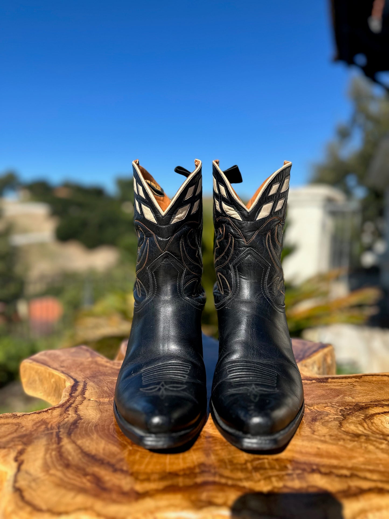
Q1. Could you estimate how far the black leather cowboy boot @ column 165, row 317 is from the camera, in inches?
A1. 17.1 in

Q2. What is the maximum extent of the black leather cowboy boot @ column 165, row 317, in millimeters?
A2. 280 mm

